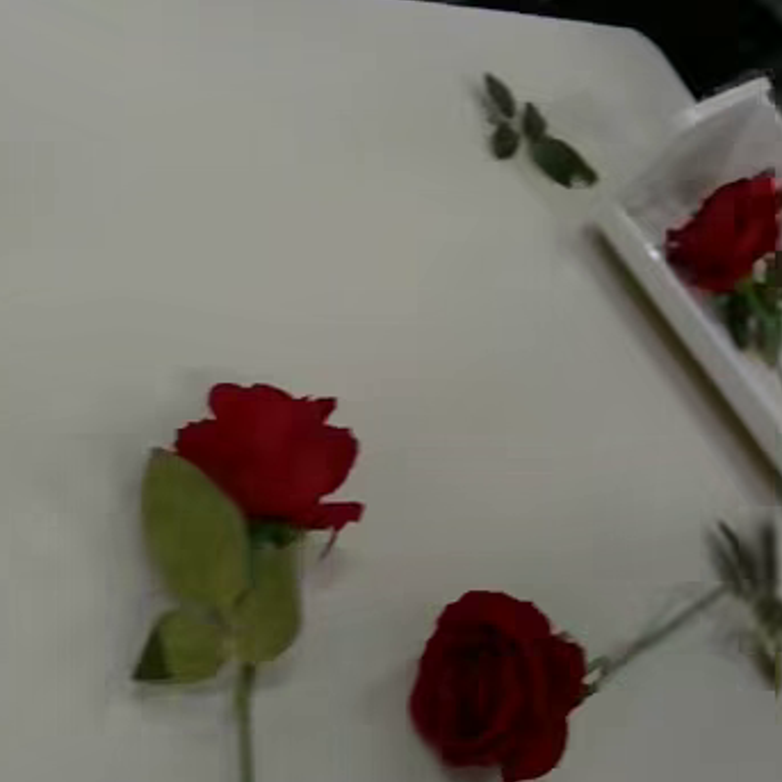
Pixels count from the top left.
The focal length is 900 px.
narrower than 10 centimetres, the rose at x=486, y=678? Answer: Yes
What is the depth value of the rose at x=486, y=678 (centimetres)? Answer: 42.4 centimetres.
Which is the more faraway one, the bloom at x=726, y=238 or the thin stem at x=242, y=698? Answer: The bloom is farther.
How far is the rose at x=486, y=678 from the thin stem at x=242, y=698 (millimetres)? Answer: About 118 millimetres, straight-line.
